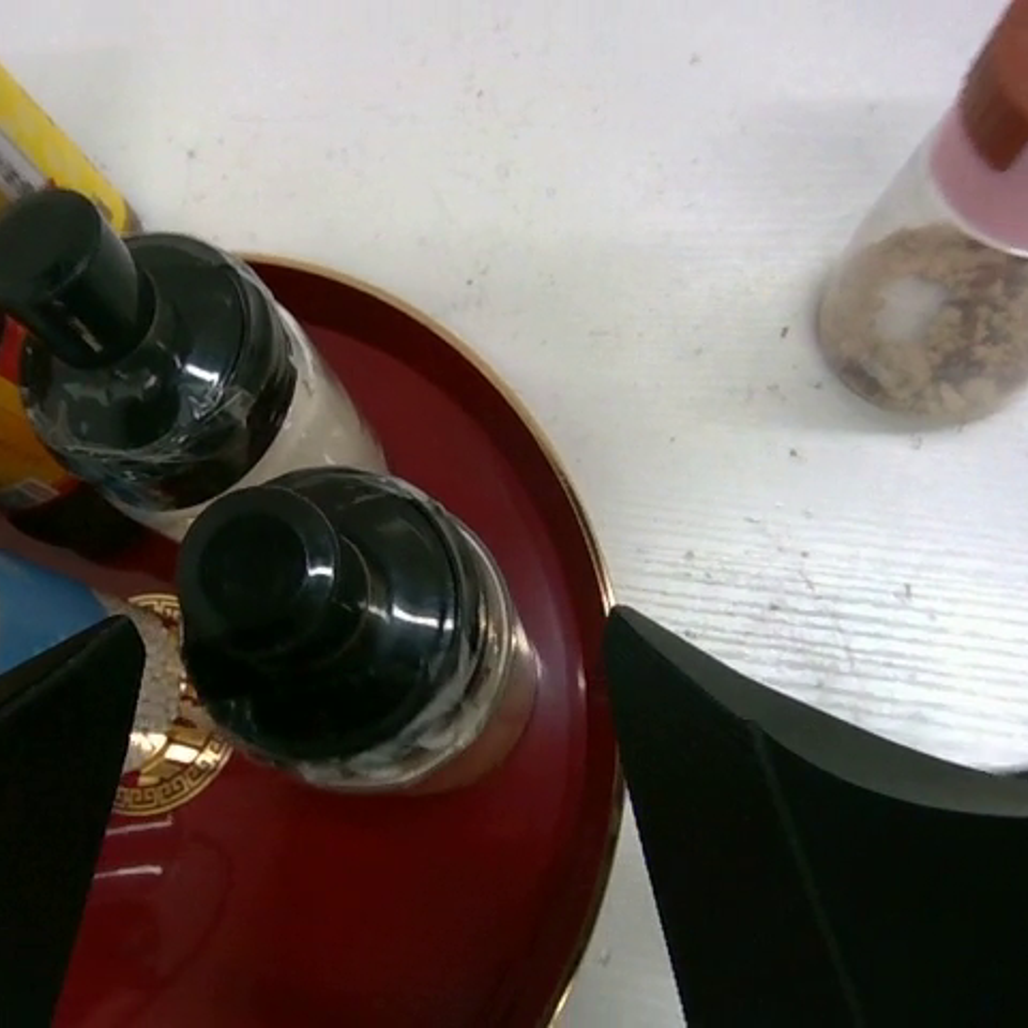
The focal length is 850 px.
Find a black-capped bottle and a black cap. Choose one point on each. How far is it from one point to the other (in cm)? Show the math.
Black-capped bottle: pixel (176, 390), depth ≈ 16.7 cm
Black cap: pixel (54, 266), depth ≈ 14.3 cm
Offset across the image ≈ 2.3 cm
Depth offset = 16.7 - 14.3 = 2.4 cm
Total distance = √(offset across the image² + depth offset²) = √(2.3² + 2.4²) = 3.3 cm
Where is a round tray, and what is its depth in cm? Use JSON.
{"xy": [258, 900], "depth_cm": 24.7}
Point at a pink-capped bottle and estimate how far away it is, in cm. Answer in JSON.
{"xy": [947, 309], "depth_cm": 20.3}
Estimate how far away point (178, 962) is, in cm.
24.8
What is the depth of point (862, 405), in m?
0.249
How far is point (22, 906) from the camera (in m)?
0.103
